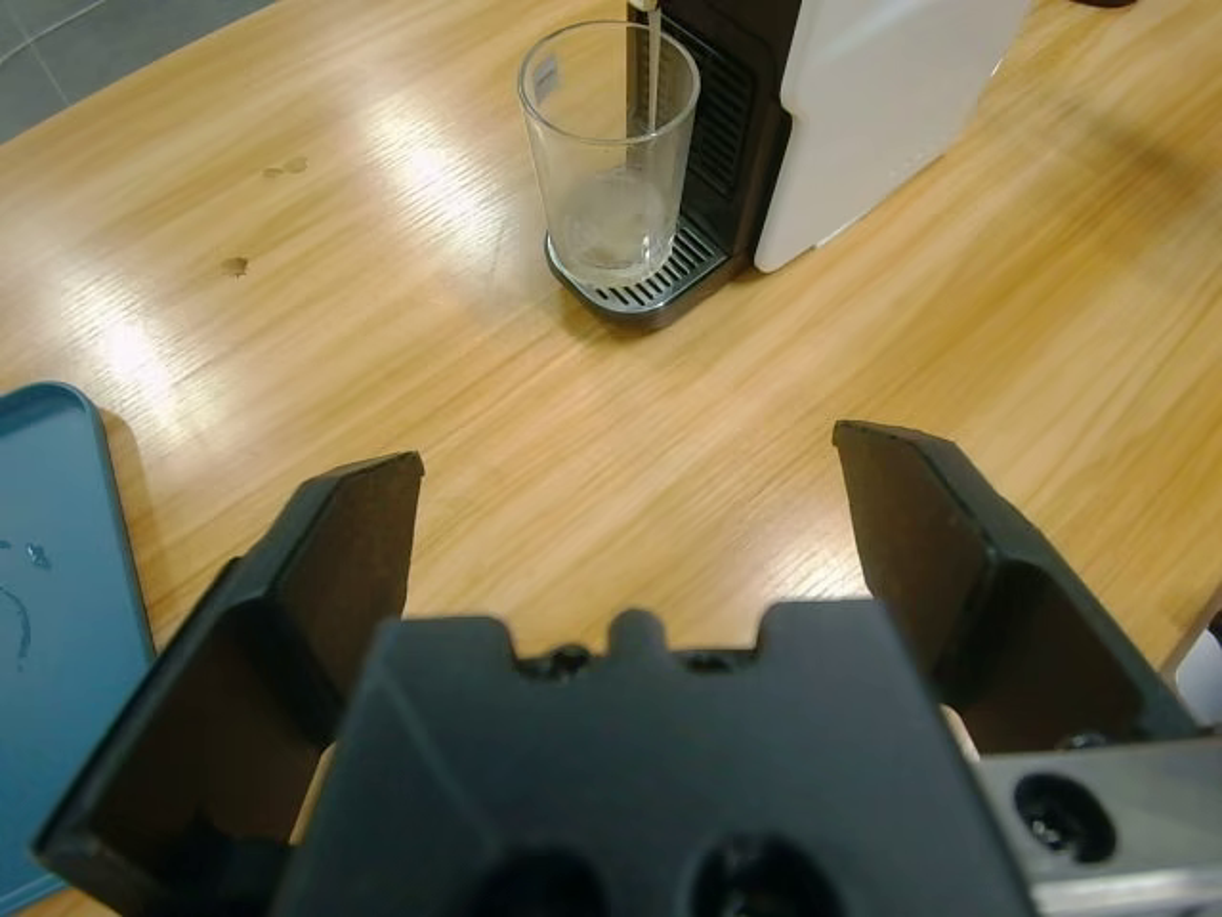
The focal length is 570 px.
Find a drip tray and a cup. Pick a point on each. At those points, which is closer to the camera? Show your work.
Drip tray: pixel (638, 304), depth: about 28.9 cm
Cup: pixel (608, 148), depth: about 21.5 cm
Compare the depths: 21.5 < 28.9
Closer to the camera: cup
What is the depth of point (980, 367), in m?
0.31
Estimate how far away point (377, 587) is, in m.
0.10
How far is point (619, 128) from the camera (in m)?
0.28
